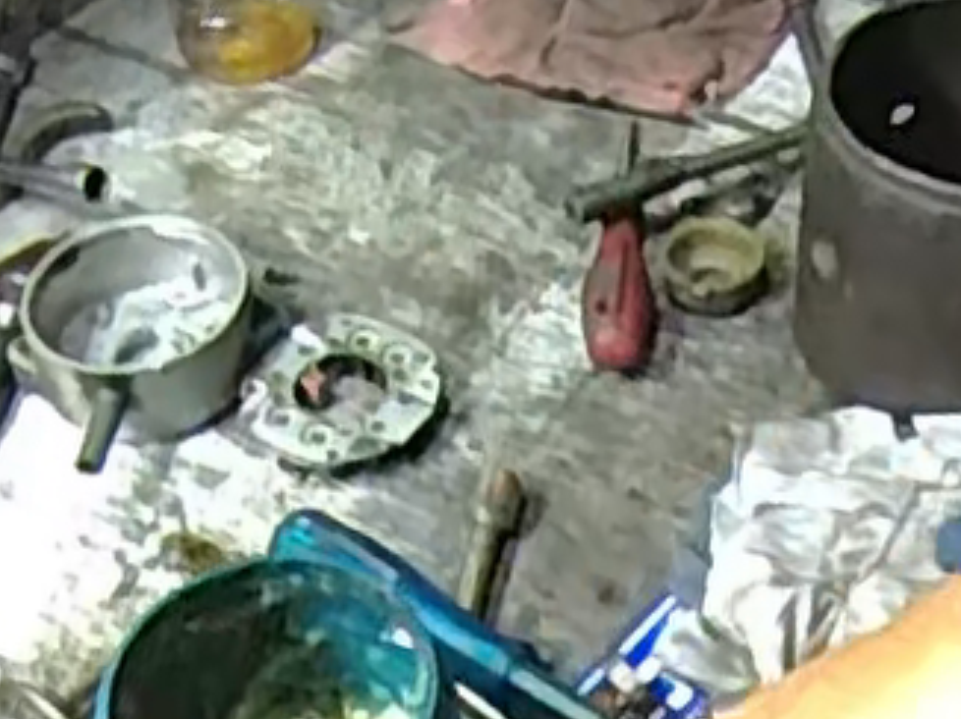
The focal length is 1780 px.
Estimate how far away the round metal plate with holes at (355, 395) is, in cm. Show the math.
Endpoints: (240, 402), (448, 402)
Real size: about 7.5 cm
Size in pixels = 448 - 240 = 208 px
Depth = focal length * real size / size in pixels = 1780 * 7.5 / 208 = 64.2 cm
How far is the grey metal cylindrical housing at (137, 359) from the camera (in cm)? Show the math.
Endpoints: (95, 220), (95, 473)
Real size: about 9.4 cm
Size in pixels = 473 - 220 = 253 px
Depth = focal length * real size / size in pixels = 1780 * 9.4 / 253 = 66.1 cm
